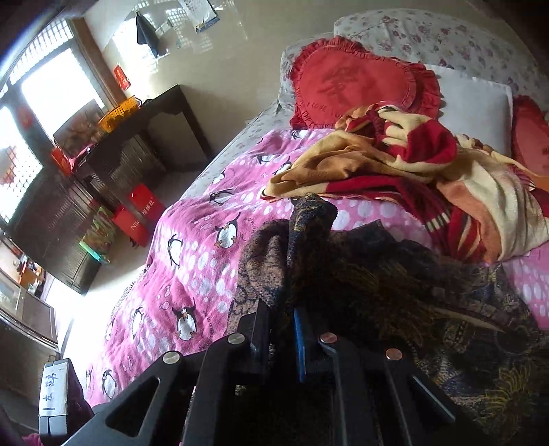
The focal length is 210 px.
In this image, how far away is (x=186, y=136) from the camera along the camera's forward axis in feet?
4.754

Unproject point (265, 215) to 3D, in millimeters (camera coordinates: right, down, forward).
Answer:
(-13, -33, 259)

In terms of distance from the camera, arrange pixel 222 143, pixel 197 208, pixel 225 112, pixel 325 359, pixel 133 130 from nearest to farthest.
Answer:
pixel 325 359, pixel 197 208, pixel 133 130, pixel 225 112, pixel 222 143

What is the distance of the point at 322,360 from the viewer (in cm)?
6.7

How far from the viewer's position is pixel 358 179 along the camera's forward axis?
7.97 inches

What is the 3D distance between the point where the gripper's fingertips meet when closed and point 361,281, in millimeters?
75

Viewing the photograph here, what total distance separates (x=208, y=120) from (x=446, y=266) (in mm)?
1571

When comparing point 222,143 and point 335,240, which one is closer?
point 335,240

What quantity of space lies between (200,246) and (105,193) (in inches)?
69.38

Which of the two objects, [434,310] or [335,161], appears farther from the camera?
[335,161]

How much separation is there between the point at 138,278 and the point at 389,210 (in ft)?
1.417

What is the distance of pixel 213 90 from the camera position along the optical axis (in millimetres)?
1033

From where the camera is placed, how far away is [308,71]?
1.558ft

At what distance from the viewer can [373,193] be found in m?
0.199

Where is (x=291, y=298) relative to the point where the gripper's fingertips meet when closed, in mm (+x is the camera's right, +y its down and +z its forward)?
(7, -9, -29)

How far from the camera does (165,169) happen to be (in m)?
1.920

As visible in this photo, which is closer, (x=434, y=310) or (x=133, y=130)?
(x=434, y=310)

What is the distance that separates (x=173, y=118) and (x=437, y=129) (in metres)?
1.740

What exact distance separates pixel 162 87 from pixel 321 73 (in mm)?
1336

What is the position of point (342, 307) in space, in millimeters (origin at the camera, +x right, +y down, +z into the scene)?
(52, 52, 156)

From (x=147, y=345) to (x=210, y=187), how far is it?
0.330 metres

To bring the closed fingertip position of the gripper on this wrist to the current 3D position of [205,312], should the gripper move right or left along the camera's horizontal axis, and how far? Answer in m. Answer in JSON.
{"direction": "left", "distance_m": 0.089}

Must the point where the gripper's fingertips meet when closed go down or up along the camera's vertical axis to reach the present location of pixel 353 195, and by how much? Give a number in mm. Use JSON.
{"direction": "up", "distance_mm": 85}

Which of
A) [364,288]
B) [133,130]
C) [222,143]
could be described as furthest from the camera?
[222,143]

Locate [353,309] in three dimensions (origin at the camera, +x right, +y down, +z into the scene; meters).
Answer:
(0.061, 0.053, 0.153)

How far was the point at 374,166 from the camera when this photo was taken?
18.9cm

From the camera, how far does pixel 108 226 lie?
143.0cm
